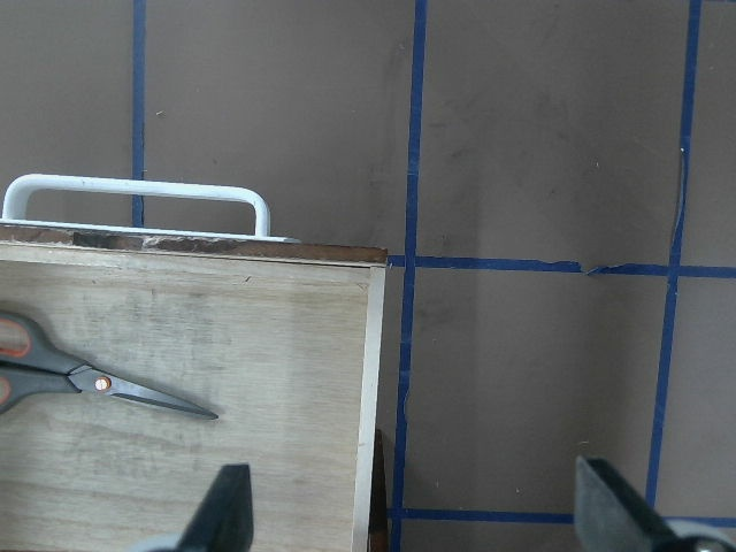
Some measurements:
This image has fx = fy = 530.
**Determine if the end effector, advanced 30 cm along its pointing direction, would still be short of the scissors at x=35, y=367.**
Nope.

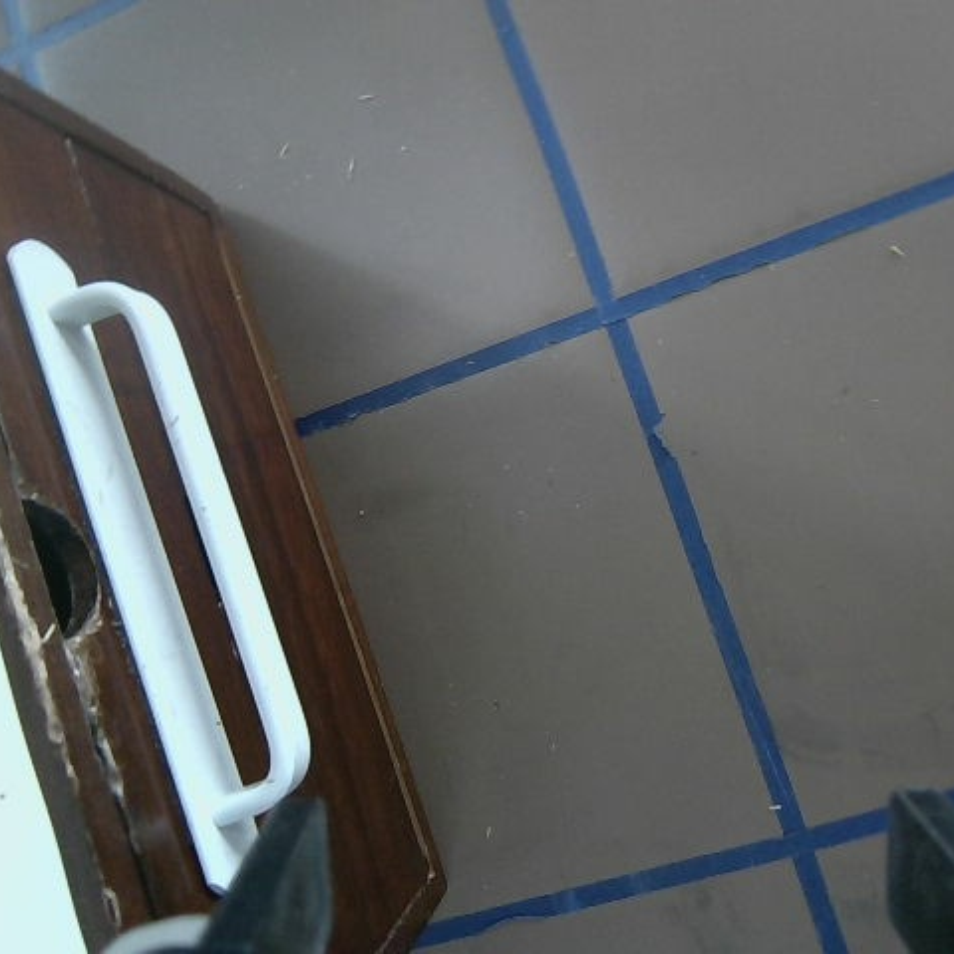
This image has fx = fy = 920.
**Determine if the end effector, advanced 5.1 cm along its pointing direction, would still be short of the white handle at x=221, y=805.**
Yep.

